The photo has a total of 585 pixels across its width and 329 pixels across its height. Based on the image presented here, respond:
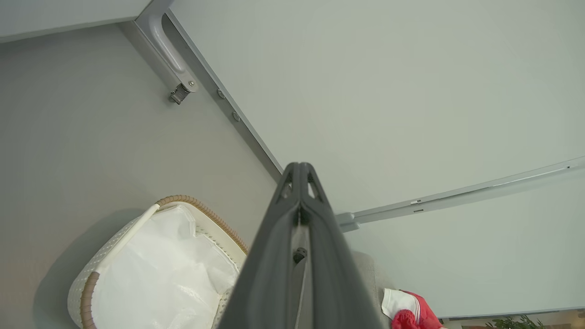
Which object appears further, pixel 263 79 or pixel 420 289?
pixel 420 289

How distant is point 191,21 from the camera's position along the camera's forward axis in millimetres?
617

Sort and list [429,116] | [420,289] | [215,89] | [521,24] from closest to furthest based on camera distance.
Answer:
1. [521,24]
2. [429,116]
3. [215,89]
4. [420,289]

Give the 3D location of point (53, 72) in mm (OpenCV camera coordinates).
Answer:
(-466, -164, 406)

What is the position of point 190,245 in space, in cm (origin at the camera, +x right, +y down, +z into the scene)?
(-21.8, 18.9, 46.9)

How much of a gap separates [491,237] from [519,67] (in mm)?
700

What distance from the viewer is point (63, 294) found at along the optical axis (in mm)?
326

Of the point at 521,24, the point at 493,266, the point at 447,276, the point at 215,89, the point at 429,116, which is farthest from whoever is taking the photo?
the point at 447,276

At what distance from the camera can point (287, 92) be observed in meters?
0.685

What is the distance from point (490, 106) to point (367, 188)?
0.443 meters

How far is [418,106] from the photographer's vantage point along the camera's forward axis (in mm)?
635

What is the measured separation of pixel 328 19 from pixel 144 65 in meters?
0.497

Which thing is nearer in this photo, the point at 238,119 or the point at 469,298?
the point at 238,119

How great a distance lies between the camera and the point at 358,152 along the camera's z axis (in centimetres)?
76.5

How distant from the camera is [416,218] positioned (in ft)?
2.929

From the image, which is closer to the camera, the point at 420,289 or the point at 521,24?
the point at 521,24

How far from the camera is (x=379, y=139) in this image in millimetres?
722

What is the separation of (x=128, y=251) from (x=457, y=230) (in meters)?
1.086

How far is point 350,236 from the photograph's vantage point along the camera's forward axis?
1.033m

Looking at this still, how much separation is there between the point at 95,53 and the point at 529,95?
1.068 m

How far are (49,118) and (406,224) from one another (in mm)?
1120

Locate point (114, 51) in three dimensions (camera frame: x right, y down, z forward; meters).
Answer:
(-0.435, -0.255, 0.522)

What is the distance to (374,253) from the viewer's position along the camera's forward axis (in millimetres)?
1072
